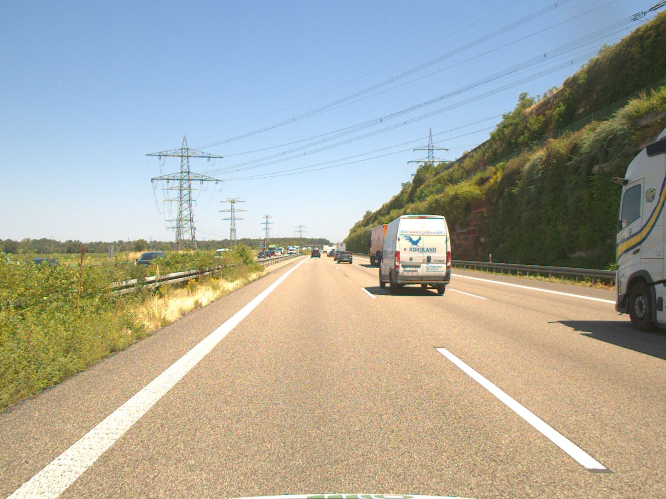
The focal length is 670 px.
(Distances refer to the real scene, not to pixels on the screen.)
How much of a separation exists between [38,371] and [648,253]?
11460mm

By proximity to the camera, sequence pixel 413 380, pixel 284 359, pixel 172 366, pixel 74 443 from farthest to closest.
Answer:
pixel 284 359 > pixel 172 366 > pixel 413 380 > pixel 74 443

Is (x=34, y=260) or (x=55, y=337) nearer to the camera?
(x=55, y=337)

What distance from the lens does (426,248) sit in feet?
74.2

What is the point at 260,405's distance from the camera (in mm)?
6542

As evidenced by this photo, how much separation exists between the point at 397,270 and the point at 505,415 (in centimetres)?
1723

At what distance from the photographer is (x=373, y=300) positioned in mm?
20303

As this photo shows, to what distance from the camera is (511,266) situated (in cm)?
4492

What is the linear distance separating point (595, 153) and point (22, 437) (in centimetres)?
3975

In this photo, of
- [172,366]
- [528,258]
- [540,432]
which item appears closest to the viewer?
[540,432]

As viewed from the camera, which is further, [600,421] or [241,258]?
[241,258]

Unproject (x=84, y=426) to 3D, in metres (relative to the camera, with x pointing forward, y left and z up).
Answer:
(5.67, 2.10, -1.43)

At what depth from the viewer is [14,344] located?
7552 millimetres

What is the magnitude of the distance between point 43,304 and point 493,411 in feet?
23.2

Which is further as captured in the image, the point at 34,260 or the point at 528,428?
the point at 34,260

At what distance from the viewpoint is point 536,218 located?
1952 inches

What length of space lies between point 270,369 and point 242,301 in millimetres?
11106

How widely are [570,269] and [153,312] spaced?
26411mm

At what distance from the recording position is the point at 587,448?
5227 mm

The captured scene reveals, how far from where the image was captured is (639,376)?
328 inches

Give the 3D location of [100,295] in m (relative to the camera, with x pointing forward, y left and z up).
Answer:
(12.13, 4.21, -0.79)

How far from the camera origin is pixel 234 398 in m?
6.81

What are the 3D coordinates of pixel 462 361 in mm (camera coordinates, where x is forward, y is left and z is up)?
(9289, -1784, -1475)
